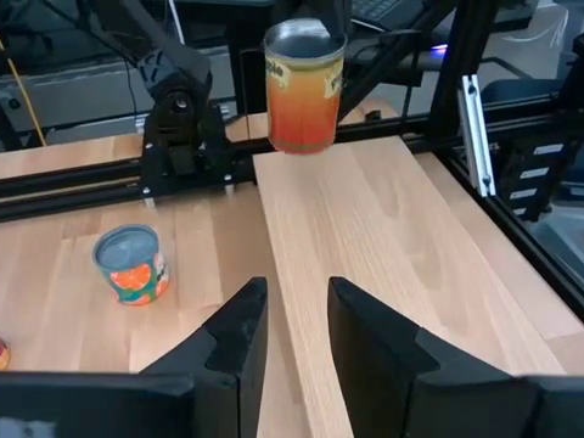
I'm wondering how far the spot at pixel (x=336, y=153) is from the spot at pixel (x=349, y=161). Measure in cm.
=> ~2.2 centimeters
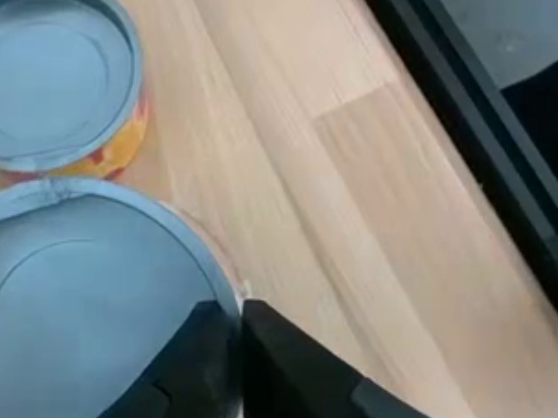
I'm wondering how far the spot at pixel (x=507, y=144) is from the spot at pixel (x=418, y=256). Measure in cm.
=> ~6.1 centimeters
